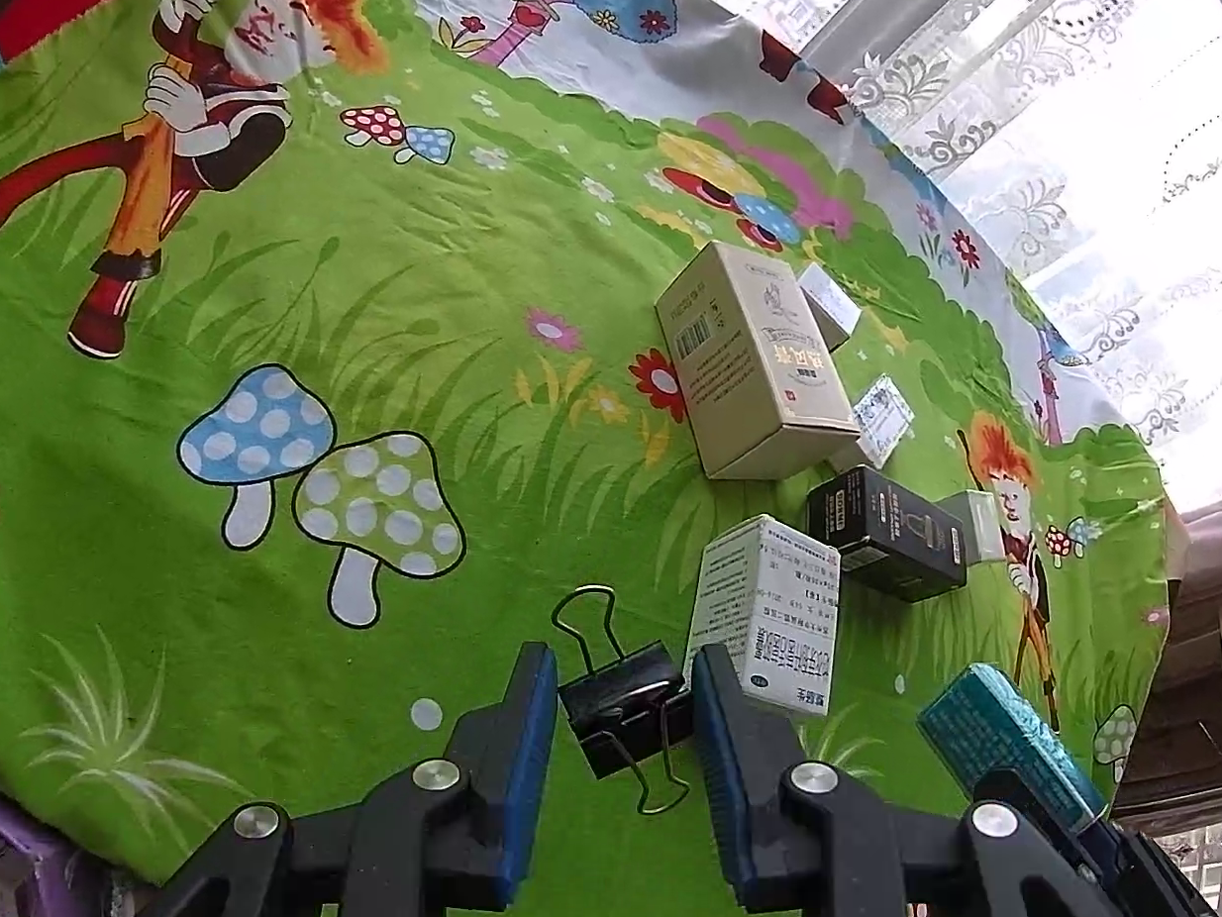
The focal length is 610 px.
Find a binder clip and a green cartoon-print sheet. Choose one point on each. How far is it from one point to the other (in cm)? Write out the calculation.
Binder clip: pixel (628, 711), depth: about 12.1 cm
Green cartoon-print sheet: pixel (198, 518), depth: about 15.5 cm
Offset across the image: about 13.6 cm
Depth offset = 15.5 - 12.1 = 3.4 cm
Straight-line distance = sqrt(offset across the image^2 + depth offset^2) = sqrt(13.6^2 + 3.4^2) = 14.0 cm
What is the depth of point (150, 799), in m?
0.120
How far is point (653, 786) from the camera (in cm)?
20.0
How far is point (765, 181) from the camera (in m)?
0.406
